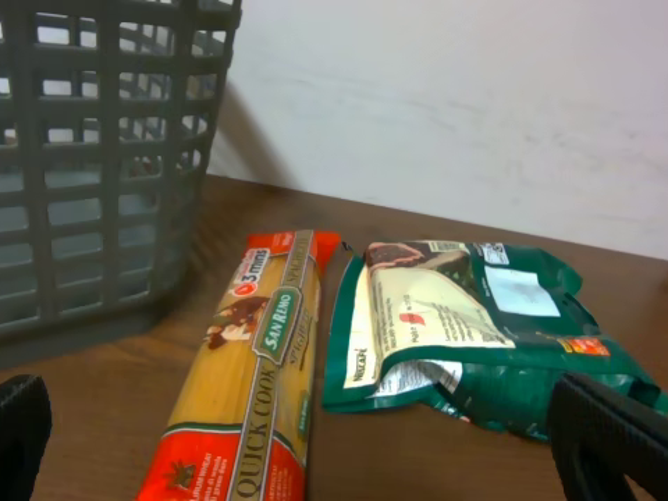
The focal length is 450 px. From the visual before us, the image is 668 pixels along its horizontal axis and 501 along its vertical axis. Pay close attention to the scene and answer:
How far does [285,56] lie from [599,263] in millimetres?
494

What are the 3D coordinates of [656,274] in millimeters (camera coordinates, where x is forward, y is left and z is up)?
(639, -436, -33)

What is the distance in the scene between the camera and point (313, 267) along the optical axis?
389mm

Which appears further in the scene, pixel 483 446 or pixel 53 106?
pixel 483 446

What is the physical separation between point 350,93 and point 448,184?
0.183 m

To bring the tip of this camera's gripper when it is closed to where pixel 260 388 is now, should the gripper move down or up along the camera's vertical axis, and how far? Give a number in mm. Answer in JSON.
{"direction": "down", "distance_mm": 46}

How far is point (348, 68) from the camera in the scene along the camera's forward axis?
1.800ft

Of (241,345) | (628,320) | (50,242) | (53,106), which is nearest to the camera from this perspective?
(53,106)

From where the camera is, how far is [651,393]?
287 mm

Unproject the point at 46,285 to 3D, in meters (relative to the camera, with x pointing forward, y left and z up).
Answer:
(0.252, 0.168, -0.021)

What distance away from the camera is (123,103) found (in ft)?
0.708

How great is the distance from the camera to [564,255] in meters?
0.629

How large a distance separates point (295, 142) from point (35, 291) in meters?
0.402

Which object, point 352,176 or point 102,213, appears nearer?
point 102,213

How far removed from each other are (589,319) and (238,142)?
445mm

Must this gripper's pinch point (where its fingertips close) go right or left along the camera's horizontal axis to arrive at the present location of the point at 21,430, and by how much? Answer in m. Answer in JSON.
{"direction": "left", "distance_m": 0.048}

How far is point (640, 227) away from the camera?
66.4cm

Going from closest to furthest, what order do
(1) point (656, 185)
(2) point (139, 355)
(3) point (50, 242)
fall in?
1. (3) point (50, 242)
2. (2) point (139, 355)
3. (1) point (656, 185)

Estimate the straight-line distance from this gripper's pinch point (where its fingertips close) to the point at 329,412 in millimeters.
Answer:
228

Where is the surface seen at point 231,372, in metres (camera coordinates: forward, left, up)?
(0.271, 0.062, -0.074)

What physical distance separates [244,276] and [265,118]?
0.283 m

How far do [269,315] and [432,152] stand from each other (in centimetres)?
38.0

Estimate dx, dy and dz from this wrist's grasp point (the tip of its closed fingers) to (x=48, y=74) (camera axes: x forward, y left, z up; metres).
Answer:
(0.094, 0.119, 0.112)

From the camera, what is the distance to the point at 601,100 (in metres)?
0.574

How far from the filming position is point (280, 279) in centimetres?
36.1

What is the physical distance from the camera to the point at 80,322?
28.7cm

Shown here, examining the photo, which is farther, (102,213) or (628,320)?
(628,320)
